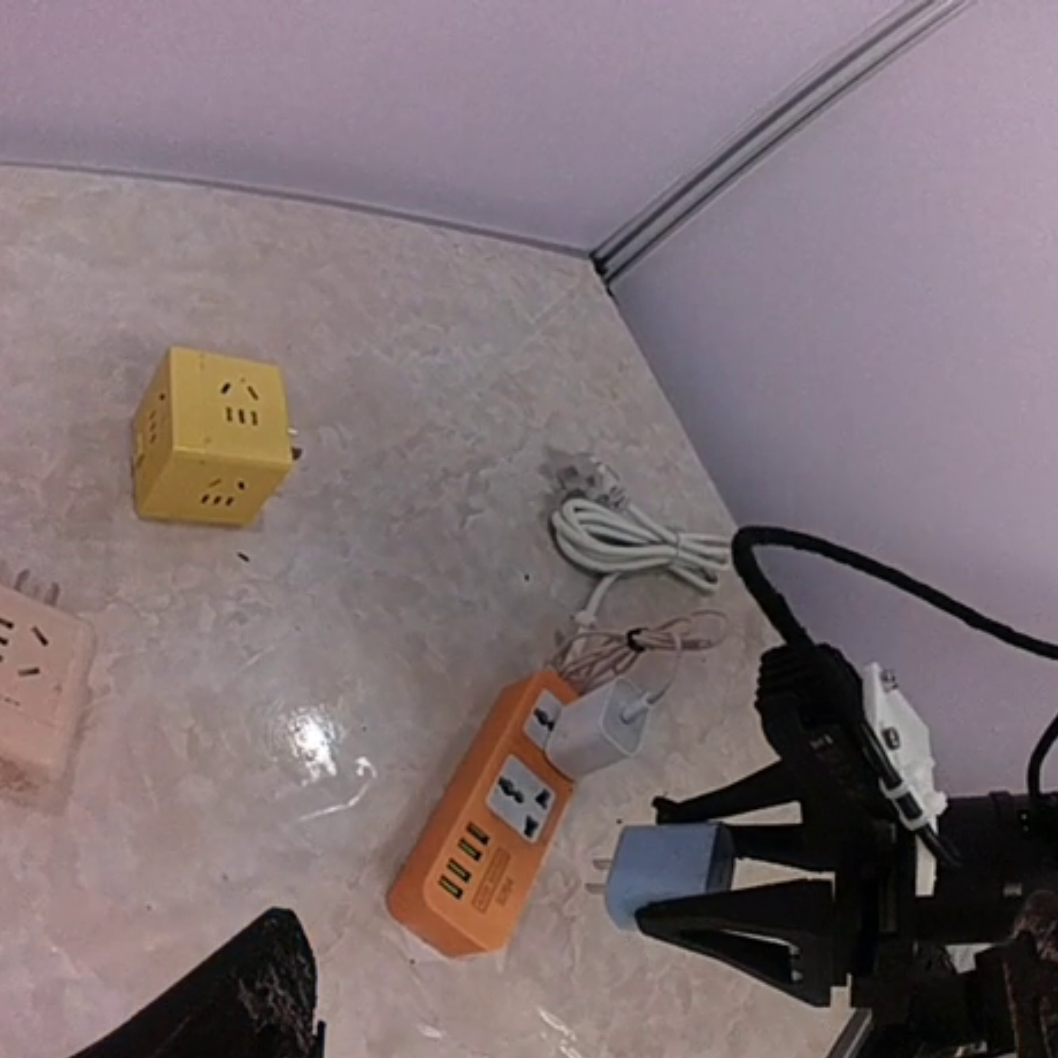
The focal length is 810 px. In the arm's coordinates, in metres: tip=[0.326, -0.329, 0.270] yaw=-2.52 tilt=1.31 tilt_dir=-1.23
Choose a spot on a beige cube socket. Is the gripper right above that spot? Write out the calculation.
Beige cube socket: pixel (5, 695)
Spot straight below the gripper: (160, 1027)
Gap right in the picture ≈ -0.094 m
Gap up in the picture ≈ 0.078 m
Picture right, in the arm's axes = (cos(yaw), sin(yaw)) = (cos(-2.52), sin(-2.52)) = (-0.813, -0.582)
Picture up, in the arm's axes = (-sin(yaw), cos(yaw)) = (0.582, -0.813)
Move = gap right × picture right + gap up × picture up = -0.094 × (-0.813, -0.582) + 0.078 × (0.582, -0.813) = (0.122, -0.009) m
Target = tip + move = (0.326, -0.329) + (0.122, -0.009) = (0.448, -0.338) m
Length of the move = √(0.122² + (-0.009)²) = 0.122 m
Lined up (within 0.02 m)? 0.122 ≥ 0.02, so no
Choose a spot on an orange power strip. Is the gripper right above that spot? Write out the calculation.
Orange power strip: pixel (465, 884)
Spot straight below the gripper: (160, 1027)
Gap right in the picture ≈ 0.112 m
Gap up in the picture ≈ 0.092 m
Picture right, in the arm's axes = (cos(yaw), sin(yaw)) = (cos(-2.52), sin(-2.52)) = (-0.813, -0.582)
Picture up, in the arm's axes = (-sin(yaw), cos(yaw)) = (0.582, -0.813)
Move = gap right × picture right + gap up × picture up = 0.112 × (-0.813, -0.582) + 0.092 × (0.582, -0.813) = (-0.038, -0.140) m
Target = tip + move = (0.326, -0.329) + (-0.038, -0.140) = (0.288, -0.469) m
Length of the move = √((-0.038)² + (-0.140)²) = 0.145 m
Lined up (within 0.02 m)? 0.145 ≥ 0.02, so no
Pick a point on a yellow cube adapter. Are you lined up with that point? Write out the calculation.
Yellow cube adapter: pixel (215, 449)
Spot straight below the gripper: (160, 1027)
Gap right in the picture ≈ -0.062 m, after correcting for the viewing angle (in raw pixels, the point is right of the landing spot)
Gap up in the picture ≈ 0.215 m
Picture right, in the arm's axes = (cos(yaw), sin(yaw)) = (cos(-2.52), sin(-2.52)) = (-0.813, -0.582)
Picture up, in the arm's axes = (-sin(yaw), cos(yaw)) = (0.582, -0.813)
Move = gap right × picture right + gap up × picture up = -0.062 × (-0.813, -0.582) + 0.215 × (0.582, -0.813) = (0.176, -0.139) m
Target = tip + move = (0.326, -0.329) + (0.176, -0.139) = (0.502, -0.468) m
Length of the move = √(0.176² + (-0.139)²) = 0.224 m
Lined up (within 0.02 m)? 0.224 ≥ 0.02, so no
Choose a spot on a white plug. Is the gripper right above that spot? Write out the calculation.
White plug: pixel (596, 734)
Spot straight below the gripper: (160, 1027)
Gap right in the picture ≈ 0.152 m
Gap up in the picture ≈ 0.169 m
Picture right, in the arm's axes = (cos(yaw), sin(yaw)) = (cos(-2.52), sin(-2.52)) = (-0.813, -0.582)
Picture up, in the arm's axes = (-sin(yaw), cos(yaw)) = (0.582, -0.813)
Move = gap right × picture right + gap up × picture up = 0.152 × (-0.813, -0.582) + 0.169 × (0.582, -0.813) = (-0.025, -0.226) m
Target = tip + move = (0.326, -0.329) + (-0.025, -0.226) = (0.301, -0.555) m
Length of the move = √((-0.025)² + (-0.226)²) = 0.227 m
Lined up (within 0.02 m)? 0.227 ≥ 0.02, so no
